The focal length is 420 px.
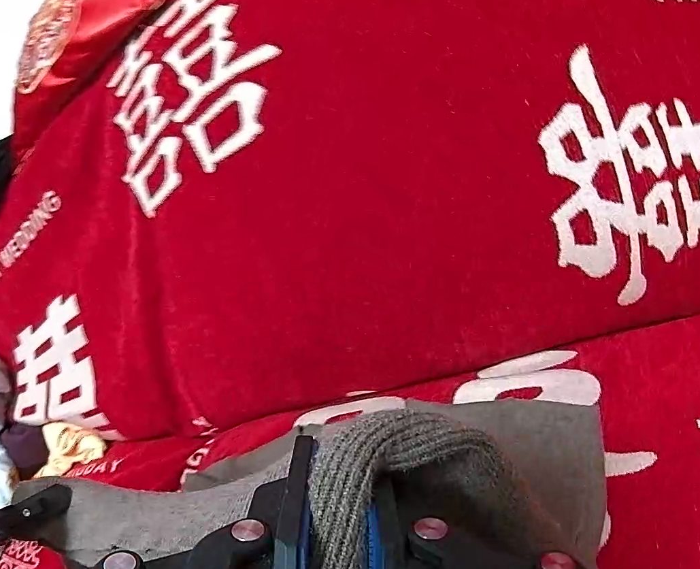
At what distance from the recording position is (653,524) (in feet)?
0.605

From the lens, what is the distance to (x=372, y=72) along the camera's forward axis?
32.5 centimetres

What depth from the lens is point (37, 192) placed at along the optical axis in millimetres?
516

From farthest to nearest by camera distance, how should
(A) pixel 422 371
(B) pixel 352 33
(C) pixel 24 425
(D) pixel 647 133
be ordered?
(C) pixel 24 425, (A) pixel 422 371, (B) pixel 352 33, (D) pixel 647 133

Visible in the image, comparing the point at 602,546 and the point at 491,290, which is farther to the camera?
the point at 491,290

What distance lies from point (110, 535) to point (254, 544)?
0.635 feet

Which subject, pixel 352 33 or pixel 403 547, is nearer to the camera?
pixel 403 547

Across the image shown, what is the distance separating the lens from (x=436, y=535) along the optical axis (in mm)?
70

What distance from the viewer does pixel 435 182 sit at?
331mm

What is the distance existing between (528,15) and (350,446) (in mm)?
351

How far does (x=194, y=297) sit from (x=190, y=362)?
0.310 feet

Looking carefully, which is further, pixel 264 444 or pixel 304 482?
pixel 264 444

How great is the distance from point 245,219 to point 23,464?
0.702 meters

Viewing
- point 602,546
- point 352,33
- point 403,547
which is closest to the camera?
point 403,547

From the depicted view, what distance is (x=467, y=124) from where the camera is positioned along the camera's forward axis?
31.1 cm

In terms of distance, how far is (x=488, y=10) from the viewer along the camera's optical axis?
281mm

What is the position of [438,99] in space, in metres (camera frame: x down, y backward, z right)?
(-0.152, -0.314, 0.072)

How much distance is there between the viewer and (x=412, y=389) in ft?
1.414

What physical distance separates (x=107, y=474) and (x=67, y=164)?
1.644 feet

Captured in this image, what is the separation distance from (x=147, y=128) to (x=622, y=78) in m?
0.477

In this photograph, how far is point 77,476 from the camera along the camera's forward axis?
0.599 meters

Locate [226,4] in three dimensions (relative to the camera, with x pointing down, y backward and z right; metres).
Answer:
(-0.293, -0.348, -0.120)

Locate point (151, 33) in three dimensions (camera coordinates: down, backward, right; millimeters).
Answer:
(-303, -386, -223)
